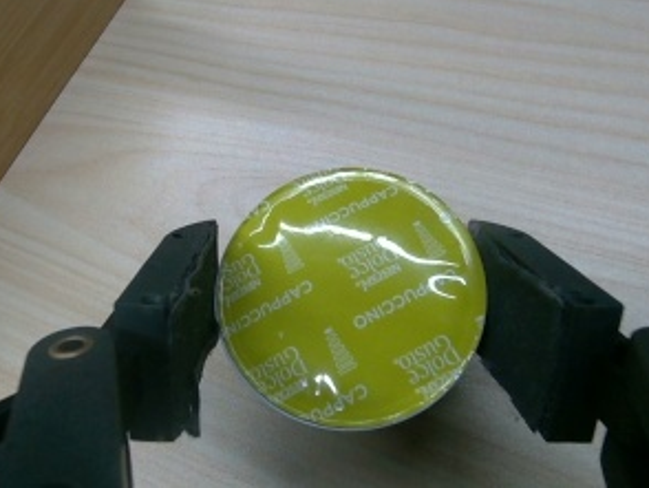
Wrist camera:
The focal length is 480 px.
1. How broad is the yellow-green foil lid at x=349, y=305? Roughly is fine.
approx. 0.04 metres
2. Tell me the distance from the viewpoint to the yellow-green foil lid at x=349, y=305. Roughly is fine.
approx. 0.08 metres
